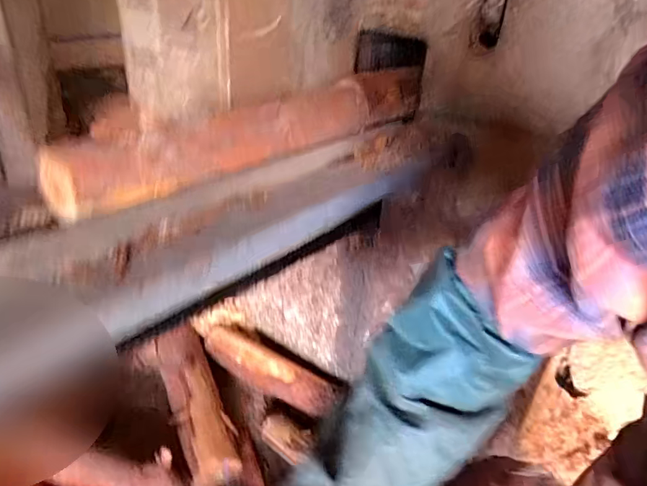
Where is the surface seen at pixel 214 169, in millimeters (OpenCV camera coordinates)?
(-149, -101, 631)

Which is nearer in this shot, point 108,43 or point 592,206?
point 592,206

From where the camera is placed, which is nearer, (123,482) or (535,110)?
(535,110)

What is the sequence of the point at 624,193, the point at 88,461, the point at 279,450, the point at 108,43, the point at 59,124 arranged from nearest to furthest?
the point at 624,193, the point at 88,461, the point at 279,450, the point at 108,43, the point at 59,124

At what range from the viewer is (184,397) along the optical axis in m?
1.291

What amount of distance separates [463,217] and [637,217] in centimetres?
86.8

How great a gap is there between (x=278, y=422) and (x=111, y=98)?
6.838 feet

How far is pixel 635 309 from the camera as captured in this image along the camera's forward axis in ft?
0.709

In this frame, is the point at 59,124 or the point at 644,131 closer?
the point at 644,131

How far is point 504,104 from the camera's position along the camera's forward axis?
849mm

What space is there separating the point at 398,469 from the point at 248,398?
1.171m

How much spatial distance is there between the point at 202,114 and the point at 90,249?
2.310ft

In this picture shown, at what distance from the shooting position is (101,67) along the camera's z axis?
7.551 ft

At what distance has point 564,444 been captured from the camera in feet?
3.923

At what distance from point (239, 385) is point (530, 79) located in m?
1.136

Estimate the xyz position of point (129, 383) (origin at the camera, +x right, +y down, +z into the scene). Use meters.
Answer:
(-0.536, 0.387, 1.272)

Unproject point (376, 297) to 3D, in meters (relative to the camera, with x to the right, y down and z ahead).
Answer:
(0.138, 0.143, 1.202)

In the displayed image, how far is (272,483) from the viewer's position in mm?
1177

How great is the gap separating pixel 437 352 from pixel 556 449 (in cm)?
109.9

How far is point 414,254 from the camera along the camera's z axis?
110.7 centimetres

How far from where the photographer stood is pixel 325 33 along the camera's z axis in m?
1.006

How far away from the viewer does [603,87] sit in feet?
2.362

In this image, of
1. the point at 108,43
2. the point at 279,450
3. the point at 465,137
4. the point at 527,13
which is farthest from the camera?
the point at 108,43
